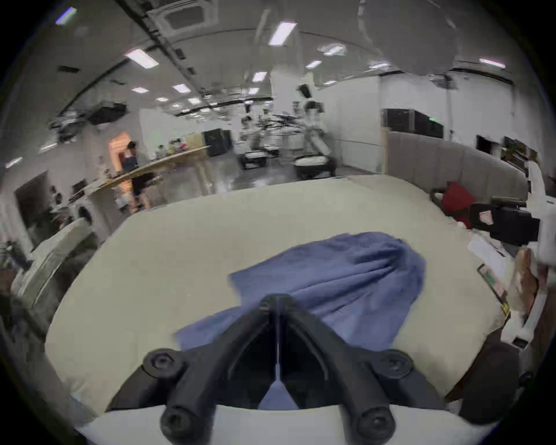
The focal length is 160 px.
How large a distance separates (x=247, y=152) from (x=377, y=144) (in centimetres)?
268.5

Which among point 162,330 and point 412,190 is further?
point 412,190

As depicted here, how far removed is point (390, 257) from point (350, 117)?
3139mm

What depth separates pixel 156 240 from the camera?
1.922 feet

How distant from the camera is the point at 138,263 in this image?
0.457 metres

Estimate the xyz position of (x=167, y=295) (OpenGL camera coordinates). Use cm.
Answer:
(-29.1, -18.9, -34.1)

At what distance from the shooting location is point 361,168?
2.730 metres

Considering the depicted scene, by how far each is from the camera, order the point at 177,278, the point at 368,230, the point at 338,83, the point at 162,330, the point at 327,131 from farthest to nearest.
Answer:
the point at 327,131 → the point at 338,83 → the point at 368,230 → the point at 177,278 → the point at 162,330

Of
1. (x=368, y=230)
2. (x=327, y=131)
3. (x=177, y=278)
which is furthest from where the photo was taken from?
(x=327, y=131)

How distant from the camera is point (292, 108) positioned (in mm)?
4727

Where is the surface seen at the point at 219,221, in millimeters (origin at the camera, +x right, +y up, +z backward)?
(-251, 8, -670)

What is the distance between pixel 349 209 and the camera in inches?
25.72

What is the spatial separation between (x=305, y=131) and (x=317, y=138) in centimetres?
22.0

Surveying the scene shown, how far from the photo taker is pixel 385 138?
96.9 centimetres

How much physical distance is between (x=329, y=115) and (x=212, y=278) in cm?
373.5

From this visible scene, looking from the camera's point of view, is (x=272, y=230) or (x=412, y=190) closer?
(x=272, y=230)

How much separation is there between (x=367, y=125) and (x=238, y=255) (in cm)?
296.7

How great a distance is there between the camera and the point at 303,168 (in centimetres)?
237.9

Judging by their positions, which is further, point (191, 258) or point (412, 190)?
point (412, 190)

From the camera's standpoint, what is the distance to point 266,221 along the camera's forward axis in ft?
2.064

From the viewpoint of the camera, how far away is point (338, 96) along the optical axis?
2468mm

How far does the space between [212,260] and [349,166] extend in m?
3.263

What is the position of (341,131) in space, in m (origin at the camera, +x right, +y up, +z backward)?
(1.262, 1.833, -2.820)
